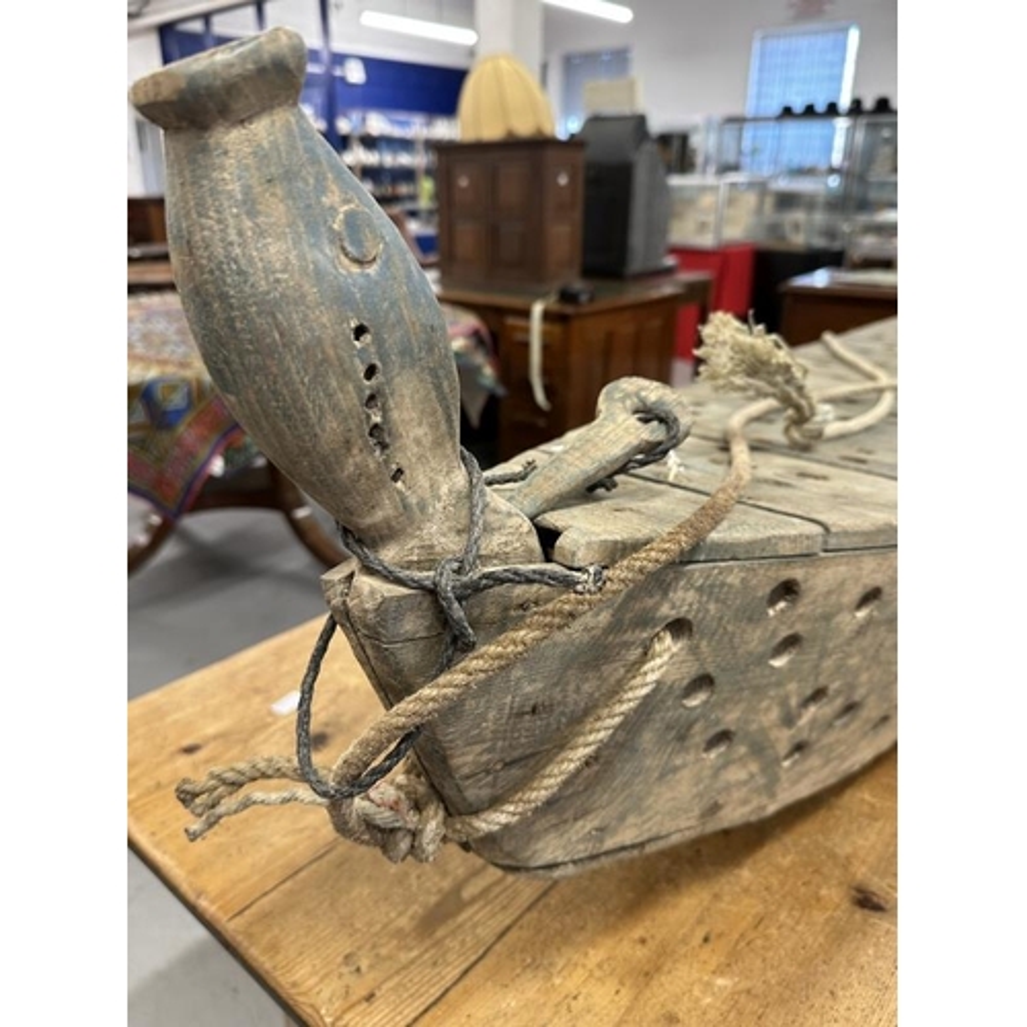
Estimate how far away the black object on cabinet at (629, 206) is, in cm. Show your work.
Edges: (621, 114), (627, 278)
True size ≈ 32.7 cm
Size in pixels = √((627 - 621)² + (278 - 114)²) = 164 px
Focal length ≈ 890 px
Depth = focal length × true size / size in pixels = 890 × 32.7 / 164 = 177.5 cm
